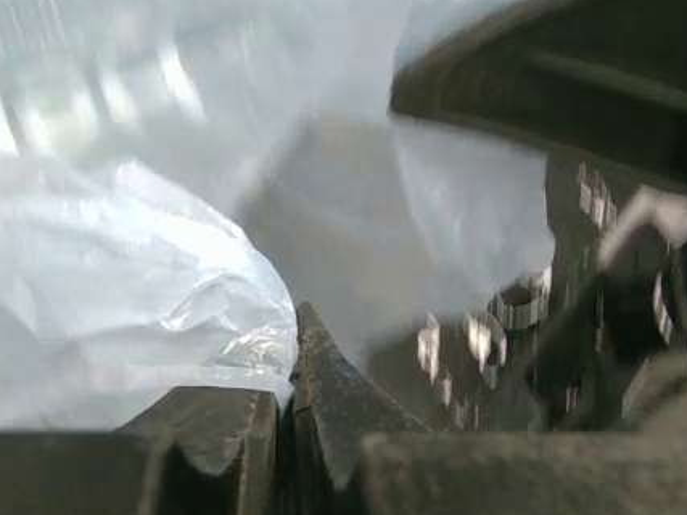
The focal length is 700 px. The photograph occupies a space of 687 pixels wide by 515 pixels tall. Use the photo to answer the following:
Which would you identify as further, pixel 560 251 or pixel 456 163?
pixel 560 251

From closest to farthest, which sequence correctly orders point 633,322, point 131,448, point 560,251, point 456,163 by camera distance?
point 131,448 < point 456,163 < point 633,322 < point 560,251

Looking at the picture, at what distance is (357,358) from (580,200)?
9.78 inches

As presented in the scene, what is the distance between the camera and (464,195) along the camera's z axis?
211 mm

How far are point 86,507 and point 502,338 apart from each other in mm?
487

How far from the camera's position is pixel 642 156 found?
0.596 feet

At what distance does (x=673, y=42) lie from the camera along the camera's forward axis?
0.162 m

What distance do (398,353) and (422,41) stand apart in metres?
0.301

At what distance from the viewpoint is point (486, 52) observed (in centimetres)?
17.2

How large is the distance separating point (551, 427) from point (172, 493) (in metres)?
0.490

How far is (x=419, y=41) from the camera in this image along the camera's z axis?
0.181m

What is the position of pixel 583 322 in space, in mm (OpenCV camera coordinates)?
(174, 47, 523)

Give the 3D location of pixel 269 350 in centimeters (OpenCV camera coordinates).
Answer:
(-1.2, 1.5, 11.2)

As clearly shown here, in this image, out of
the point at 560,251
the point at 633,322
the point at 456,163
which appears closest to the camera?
the point at 456,163

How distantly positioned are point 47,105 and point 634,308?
0.405m

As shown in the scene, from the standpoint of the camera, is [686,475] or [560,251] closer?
[686,475]

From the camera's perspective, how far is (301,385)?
0.317 ft

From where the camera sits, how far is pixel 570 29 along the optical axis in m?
0.165

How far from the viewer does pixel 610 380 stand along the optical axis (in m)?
0.520

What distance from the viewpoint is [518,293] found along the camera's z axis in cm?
51.8

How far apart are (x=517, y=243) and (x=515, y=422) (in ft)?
0.993

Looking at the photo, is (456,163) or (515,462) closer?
(515,462)

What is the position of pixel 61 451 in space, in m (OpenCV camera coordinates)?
(-0.013, 0.009, 0.033)
